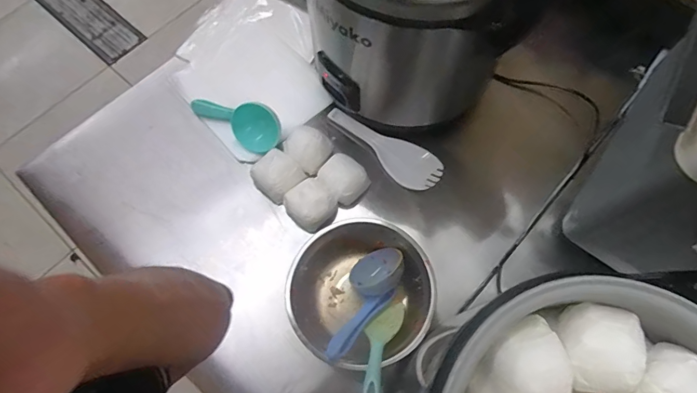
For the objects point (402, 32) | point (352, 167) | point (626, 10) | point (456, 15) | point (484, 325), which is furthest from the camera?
point (626, 10)

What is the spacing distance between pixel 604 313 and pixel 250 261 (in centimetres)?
56.5

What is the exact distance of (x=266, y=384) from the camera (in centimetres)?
68.5

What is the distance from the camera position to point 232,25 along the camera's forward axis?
0.95 meters

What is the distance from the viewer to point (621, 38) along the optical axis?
0.99 m

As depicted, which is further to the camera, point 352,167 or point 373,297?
point 352,167

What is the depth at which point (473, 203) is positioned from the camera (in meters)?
0.78

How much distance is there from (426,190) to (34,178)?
30.07 inches

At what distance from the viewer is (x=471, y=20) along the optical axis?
0.56 m

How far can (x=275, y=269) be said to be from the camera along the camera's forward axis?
76.4 centimetres

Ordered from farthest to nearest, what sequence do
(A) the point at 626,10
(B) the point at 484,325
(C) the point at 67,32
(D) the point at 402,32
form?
1. (C) the point at 67,32
2. (A) the point at 626,10
3. (D) the point at 402,32
4. (B) the point at 484,325

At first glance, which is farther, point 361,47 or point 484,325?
point 361,47

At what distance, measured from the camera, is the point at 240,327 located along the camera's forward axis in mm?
727

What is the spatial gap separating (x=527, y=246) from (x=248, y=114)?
1.913ft

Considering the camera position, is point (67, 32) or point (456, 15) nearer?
point (456, 15)

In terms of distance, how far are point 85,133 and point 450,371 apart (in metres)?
0.93

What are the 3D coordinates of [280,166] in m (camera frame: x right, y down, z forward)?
(-0.125, -0.055, 0.776)

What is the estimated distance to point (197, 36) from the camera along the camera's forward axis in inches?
37.57

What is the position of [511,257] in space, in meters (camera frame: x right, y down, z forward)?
(0.298, 0.112, 0.742)

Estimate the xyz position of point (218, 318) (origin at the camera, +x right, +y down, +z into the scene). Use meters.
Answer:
(-0.095, 0.090, 0.309)

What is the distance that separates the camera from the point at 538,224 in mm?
764

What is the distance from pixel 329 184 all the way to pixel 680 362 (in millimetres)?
554

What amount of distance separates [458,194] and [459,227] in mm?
64
